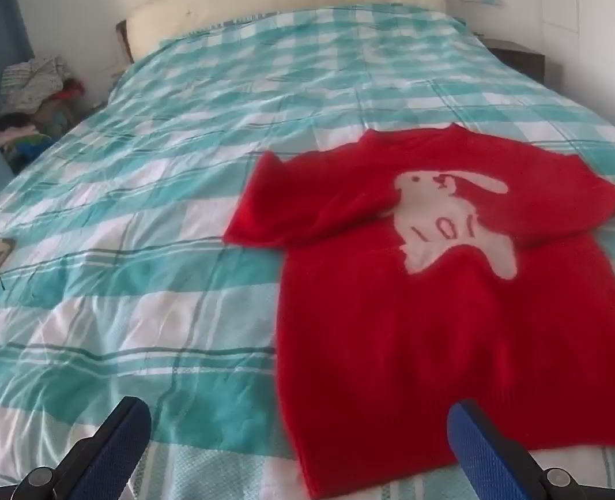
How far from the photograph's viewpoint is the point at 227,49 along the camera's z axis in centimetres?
139.6

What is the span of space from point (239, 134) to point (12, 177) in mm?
1763

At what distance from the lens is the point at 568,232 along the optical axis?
323 millimetres

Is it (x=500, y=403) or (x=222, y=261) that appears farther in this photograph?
(x=222, y=261)

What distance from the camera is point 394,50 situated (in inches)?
45.19

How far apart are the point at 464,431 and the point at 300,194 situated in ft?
1.21

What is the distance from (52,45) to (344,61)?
2073 mm

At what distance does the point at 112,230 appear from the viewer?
482mm

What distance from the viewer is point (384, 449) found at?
195mm

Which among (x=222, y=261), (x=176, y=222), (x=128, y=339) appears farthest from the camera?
(x=176, y=222)

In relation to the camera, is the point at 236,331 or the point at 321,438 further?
the point at 236,331

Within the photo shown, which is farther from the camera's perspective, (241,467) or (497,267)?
(497,267)

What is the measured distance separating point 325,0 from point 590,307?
5.582ft

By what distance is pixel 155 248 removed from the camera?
443 mm

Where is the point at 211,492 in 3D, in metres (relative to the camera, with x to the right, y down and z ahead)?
(-0.063, 0.157, 0.188)

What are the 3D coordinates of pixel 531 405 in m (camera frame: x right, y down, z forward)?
(0.159, 0.102, 0.196)

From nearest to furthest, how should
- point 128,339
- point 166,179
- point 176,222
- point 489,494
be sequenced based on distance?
point 489,494
point 128,339
point 176,222
point 166,179

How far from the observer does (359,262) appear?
33.7 centimetres

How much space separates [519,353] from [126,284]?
1.354 feet

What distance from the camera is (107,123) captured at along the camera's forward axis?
3.738 ft

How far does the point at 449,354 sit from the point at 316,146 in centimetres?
41.1

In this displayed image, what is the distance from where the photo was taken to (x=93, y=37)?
1.67 metres

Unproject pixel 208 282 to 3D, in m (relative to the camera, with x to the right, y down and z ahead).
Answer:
(-0.106, 0.033, 0.369)
